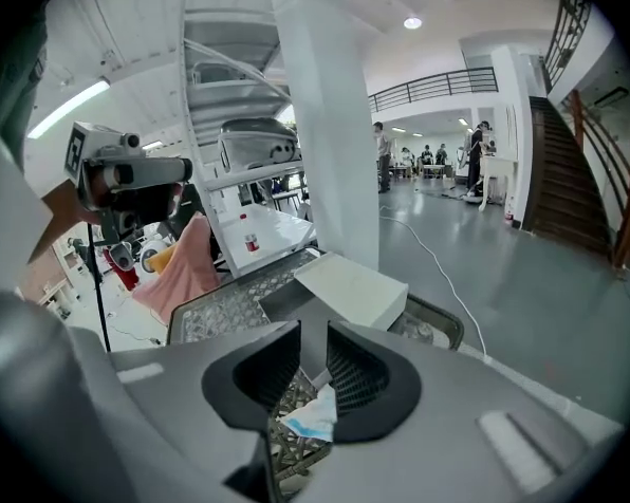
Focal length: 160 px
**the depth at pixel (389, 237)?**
142.7 cm

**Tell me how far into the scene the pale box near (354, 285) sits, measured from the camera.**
35.5 cm

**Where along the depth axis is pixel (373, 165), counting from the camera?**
62.5 cm

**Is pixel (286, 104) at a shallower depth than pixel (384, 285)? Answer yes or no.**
no

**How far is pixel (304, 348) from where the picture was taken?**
31.8 cm

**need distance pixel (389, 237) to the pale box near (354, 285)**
125.6 cm

